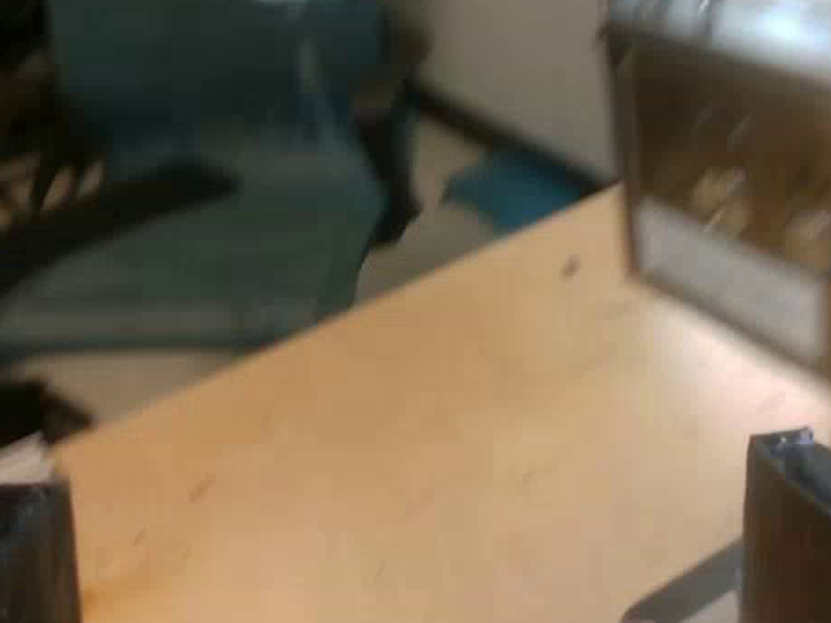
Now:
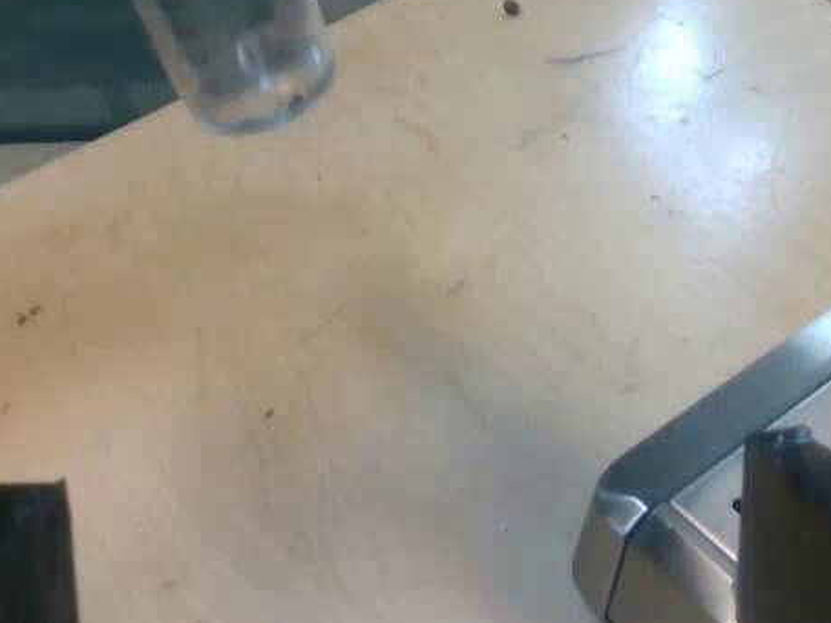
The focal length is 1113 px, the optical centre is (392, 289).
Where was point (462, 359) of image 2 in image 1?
[526, 533]
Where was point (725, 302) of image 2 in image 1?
[725, 499]
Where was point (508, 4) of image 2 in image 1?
[568, 265]
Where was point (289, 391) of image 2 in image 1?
[396, 553]
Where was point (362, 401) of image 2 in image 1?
[451, 562]
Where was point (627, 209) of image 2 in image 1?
[655, 426]
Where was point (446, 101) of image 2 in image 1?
[519, 338]
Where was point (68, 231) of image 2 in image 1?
[231, 428]
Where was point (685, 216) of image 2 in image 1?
[699, 433]
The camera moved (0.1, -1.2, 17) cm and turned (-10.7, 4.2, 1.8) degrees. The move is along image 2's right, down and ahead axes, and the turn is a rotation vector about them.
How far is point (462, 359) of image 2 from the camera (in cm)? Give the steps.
Same point in image 1: (526, 533)
Lens distortion: small
With the camera's turn undone = (526, 533) rotated by (10.7, -4.2, -1.8) degrees = (446, 318)
Shift in y = 318 - 359 = -41 px
Pixels from centre = 318 - 289 = 29 px
Depth = (focal length · move down - pixels from centre · move ahead) / shift = (1113 · (-1.2) - 29 · 17) / (-41) = (-1335.6 - 493) / (-41) = -1828.6 / (-41) = 44.6 cm
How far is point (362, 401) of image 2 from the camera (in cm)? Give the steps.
Same point in image 1: (451, 562)
Lens distortion: small
With the camera's turn undone = (451, 562) rotated by (10.7, -4.2, -1.8) degrees = (374, 348)
Shift in y = 348 - 401 = -53 px
Pixels from centre = 348 - 289 = 59 px
Depth = (focal length · move down - pixels from centre · move ahead) / shift = (1113 · (-1.2) - 59 · 17) / (-53) = (-1335.6 - 1003) / (-53) = -2338.6 / (-53) = 44.1 cm
